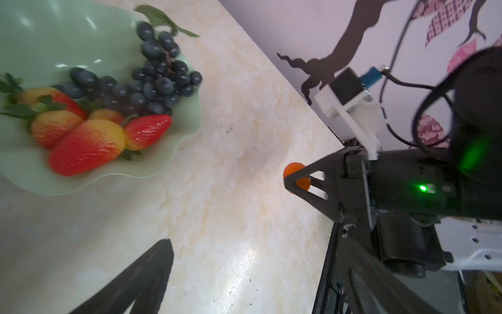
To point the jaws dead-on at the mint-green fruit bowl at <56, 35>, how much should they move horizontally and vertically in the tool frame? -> 23 centimeters to the left and 11 centimeters up
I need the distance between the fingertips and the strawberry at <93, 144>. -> about 17 centimeters
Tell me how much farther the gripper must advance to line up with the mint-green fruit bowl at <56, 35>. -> about 18 centimeters
